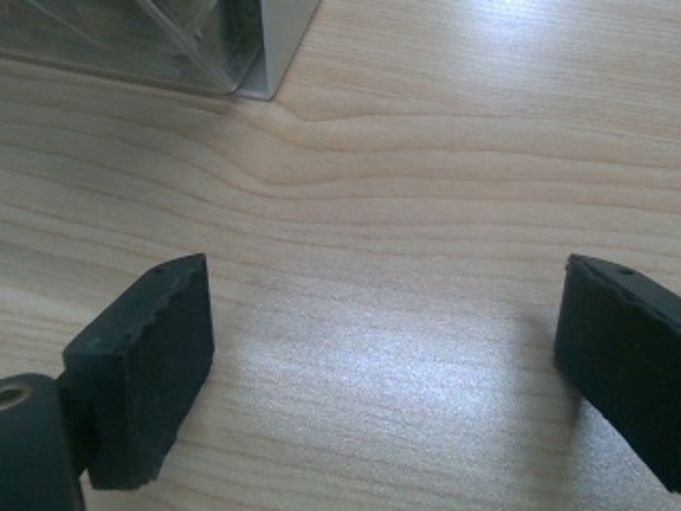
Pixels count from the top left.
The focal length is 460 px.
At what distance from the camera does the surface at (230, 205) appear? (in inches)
Approximately 4.9 in.

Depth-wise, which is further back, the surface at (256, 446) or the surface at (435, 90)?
The surface at (435, 90).

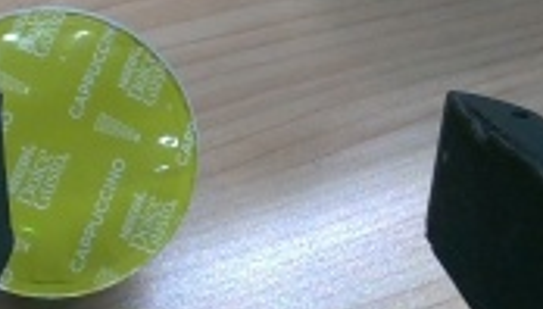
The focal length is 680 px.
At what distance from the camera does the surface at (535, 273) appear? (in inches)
Approximately 3.4 in.

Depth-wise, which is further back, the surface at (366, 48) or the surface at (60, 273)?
The surface at (366, 48).

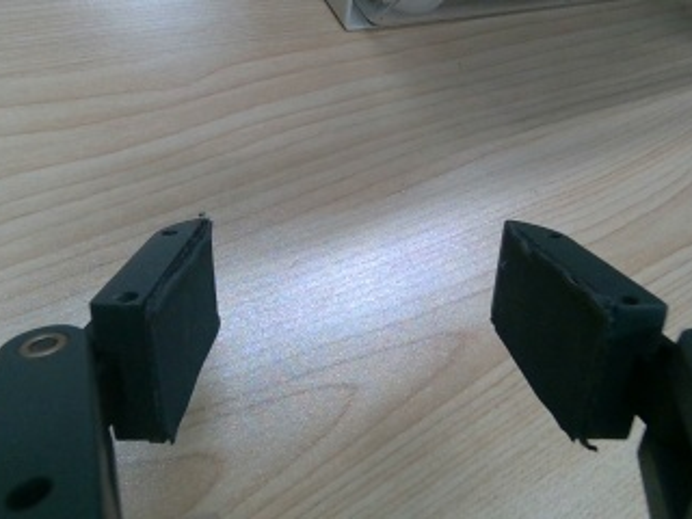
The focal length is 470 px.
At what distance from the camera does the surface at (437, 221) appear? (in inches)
Approximately 6.6 in.

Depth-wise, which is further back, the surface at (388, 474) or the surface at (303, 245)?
The surface at (303, 245).

